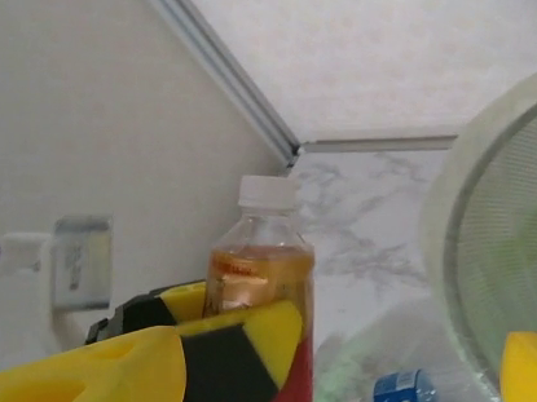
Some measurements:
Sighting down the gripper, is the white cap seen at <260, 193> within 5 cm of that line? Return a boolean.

False

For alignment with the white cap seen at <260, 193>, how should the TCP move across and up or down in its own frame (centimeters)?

The gripper should go 4.7 cm left and 6.3 cm down.

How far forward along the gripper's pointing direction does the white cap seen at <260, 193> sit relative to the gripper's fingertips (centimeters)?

17.9 cm from the fingertips.

